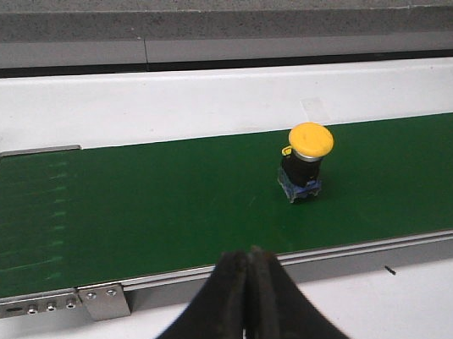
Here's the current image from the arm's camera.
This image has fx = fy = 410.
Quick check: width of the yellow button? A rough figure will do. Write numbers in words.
Four centimetres.
